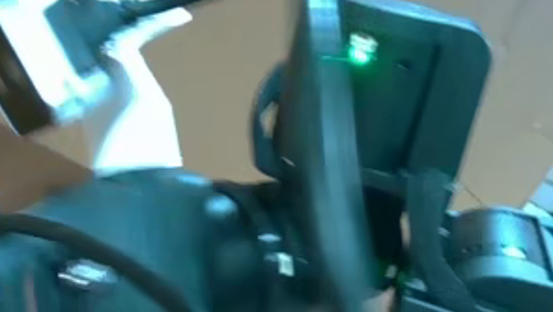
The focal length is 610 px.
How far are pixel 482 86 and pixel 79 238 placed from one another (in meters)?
0.138

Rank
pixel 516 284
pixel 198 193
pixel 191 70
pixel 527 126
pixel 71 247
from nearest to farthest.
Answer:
1. pixel 71 247
2. pixel 198 193
3. pixel 516 284
4. pixel 527 126
5. pixel 191 70

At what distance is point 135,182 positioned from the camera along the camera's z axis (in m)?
0.146

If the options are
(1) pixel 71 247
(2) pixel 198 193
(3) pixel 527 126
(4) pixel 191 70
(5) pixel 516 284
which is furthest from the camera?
(4) pixel 191 70

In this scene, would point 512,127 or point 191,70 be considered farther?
point 191,70

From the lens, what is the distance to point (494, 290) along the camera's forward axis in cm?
19.8

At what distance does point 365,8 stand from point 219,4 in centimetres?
58.5

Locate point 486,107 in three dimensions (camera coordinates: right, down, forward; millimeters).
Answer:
(248, -57, 723)

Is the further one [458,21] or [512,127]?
[512,127]

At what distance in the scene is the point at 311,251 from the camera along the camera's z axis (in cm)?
20.4

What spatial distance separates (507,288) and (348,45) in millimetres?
95

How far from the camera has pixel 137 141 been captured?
187 mm

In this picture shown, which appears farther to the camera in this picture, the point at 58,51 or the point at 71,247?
the point at 58,51

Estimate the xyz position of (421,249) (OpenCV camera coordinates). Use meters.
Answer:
(0.048, 0.031, 0.200)

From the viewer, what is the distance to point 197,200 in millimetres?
169

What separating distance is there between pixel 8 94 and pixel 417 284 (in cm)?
14.2

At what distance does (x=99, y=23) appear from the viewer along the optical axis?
184 mm

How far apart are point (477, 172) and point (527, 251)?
1.828ft

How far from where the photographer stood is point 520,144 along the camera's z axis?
72.6 centimetres

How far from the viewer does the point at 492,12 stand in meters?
0.690

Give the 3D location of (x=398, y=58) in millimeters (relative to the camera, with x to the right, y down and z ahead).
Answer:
(40, -31, 200)

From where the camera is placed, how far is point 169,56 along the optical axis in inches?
31.26

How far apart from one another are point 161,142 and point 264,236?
0.146ft
